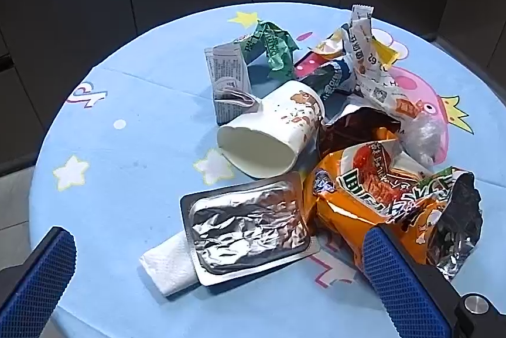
**The length of the paper cup at [262, 142] is what?
a. 6.6 inches
b. 3.7 inches**
b

**Give the 3D distance separating the white napkin at [167, 264] and the silver foil packet at [242, 229].
a. 1.2 inches
b. 2.3 inches**
b

**Check which of the white napkin at [167, 264] and the paper cup at [262, 142] is farther from the camera.
a. the paper cup
b. the white napkin**
a

